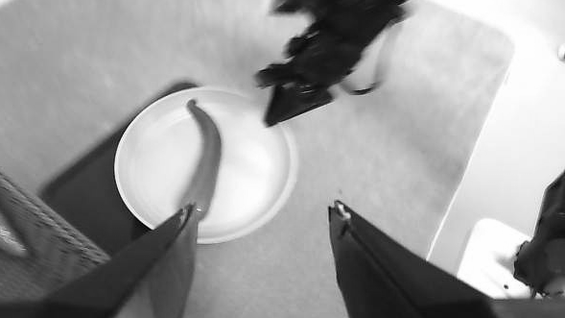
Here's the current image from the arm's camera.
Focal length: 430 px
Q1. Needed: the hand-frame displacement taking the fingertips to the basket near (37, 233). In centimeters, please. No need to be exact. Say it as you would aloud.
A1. Twenty-four centimetres to the left, nineteen centimetres down and twenty-seven centimetres forward.

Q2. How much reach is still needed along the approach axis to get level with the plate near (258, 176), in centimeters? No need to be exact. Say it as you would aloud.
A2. Forty centimetres.

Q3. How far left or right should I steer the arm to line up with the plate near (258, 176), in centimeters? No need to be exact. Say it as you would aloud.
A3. One centimetre to the left.

